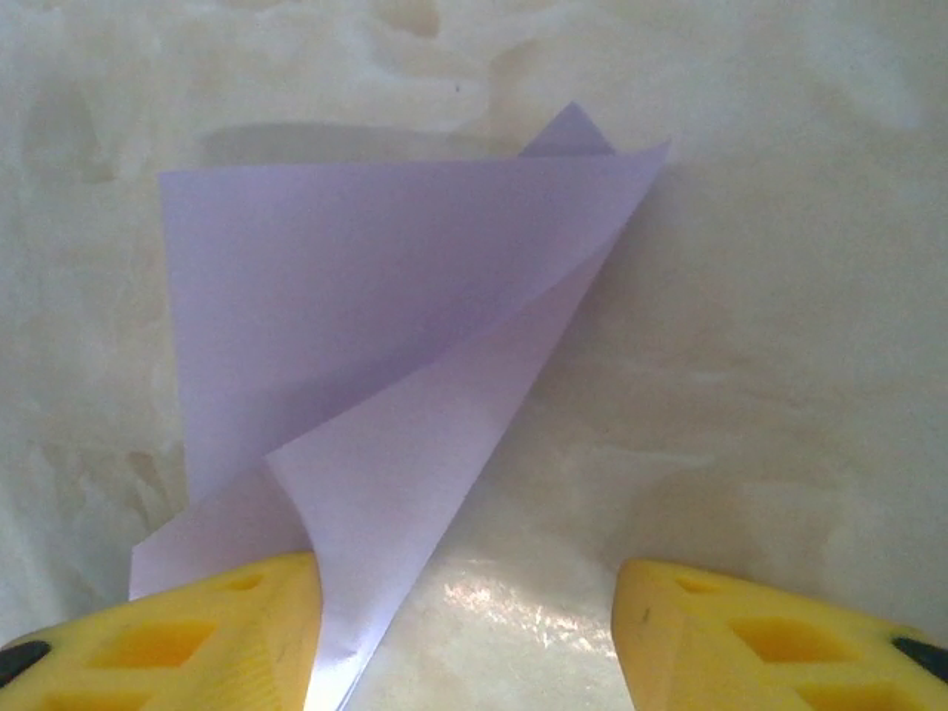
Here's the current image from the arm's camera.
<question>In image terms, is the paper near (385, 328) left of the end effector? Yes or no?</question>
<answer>Yes.</answer>
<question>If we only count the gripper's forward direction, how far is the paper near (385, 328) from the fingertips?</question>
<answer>Roughly 1.1 inches.</answer>
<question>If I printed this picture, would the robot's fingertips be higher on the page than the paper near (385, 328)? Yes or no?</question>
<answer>No.</answer>
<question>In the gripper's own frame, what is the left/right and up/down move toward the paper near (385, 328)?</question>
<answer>Left: 0.6 inches, then up: 1.3 inches.</answer>
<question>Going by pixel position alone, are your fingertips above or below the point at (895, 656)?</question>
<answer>Above.</answer>
